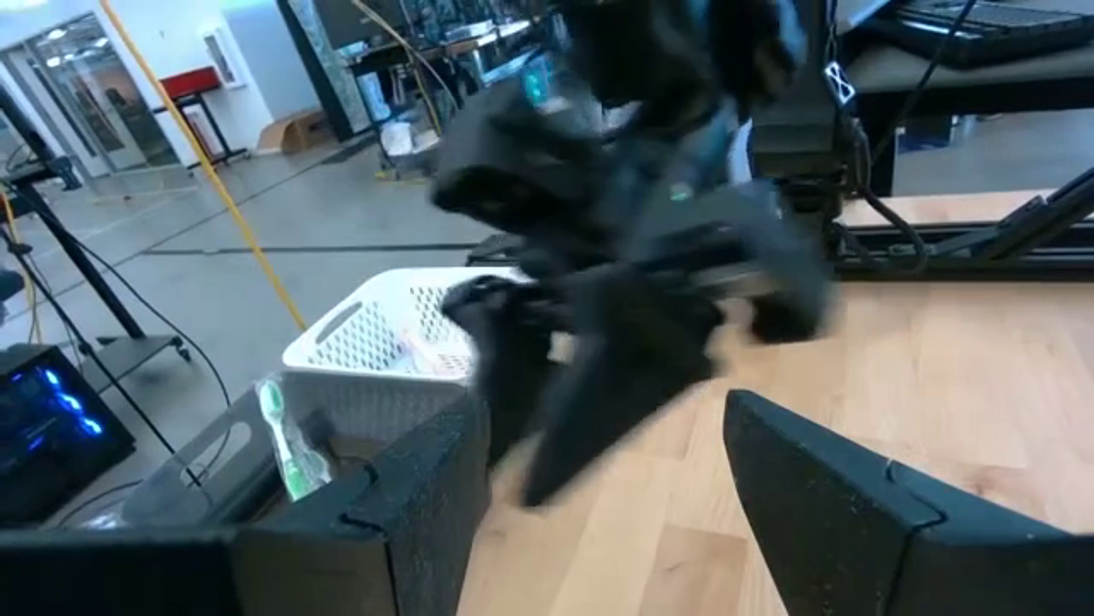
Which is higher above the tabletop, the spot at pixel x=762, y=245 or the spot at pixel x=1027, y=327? the spot at pixel x=762, y=245
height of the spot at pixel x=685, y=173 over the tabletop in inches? 8.4 inches
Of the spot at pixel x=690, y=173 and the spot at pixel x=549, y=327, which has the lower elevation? the spot at pixel x=549, y=327
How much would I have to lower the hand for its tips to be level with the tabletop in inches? 8.4 inches
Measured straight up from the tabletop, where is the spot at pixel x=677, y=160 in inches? 8.6 inches
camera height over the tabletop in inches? 11.3 inches
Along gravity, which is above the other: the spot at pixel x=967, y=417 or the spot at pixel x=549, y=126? the spot at pixel x=549, y=126
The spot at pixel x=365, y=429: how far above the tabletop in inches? 1.2 inches
